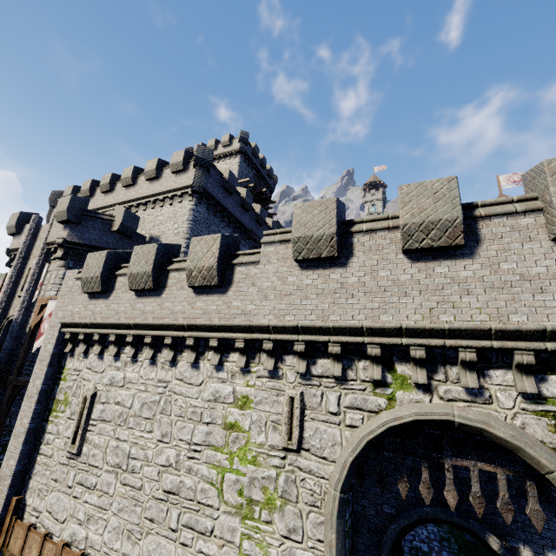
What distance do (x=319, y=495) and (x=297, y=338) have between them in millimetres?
3819

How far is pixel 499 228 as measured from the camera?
6633mm

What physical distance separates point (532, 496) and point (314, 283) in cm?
655

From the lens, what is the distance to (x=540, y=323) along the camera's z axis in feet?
18.9

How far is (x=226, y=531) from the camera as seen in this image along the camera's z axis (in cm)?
749

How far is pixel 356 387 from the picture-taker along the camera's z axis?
286 inches

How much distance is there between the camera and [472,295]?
6.42m

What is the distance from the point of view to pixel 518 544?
274 inches

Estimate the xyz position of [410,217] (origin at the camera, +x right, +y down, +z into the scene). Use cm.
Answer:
(336, -153, 705)

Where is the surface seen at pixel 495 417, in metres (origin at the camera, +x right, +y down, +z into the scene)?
(4.63, 2.97, 5.91)

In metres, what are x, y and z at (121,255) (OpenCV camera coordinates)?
(-7.14, -1.01, 12.66)

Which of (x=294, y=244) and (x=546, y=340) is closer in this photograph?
(x=546, y=340)

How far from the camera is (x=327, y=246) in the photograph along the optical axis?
7.91 m

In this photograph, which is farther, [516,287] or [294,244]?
[294,244]

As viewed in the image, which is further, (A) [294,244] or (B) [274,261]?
(B) [274,261]

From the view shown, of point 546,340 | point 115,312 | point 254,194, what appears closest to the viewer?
point 546,340

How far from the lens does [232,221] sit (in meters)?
26.1

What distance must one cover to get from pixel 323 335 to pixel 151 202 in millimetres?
21439

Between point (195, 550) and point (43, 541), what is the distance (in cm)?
633

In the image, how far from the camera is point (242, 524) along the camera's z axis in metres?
7.35

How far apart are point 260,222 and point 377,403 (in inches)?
989

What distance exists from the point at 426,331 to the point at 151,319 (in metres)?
9.09

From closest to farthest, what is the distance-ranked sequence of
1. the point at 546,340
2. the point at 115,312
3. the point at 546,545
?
the point at 546,340, the point at 546,545, the point at 115,312
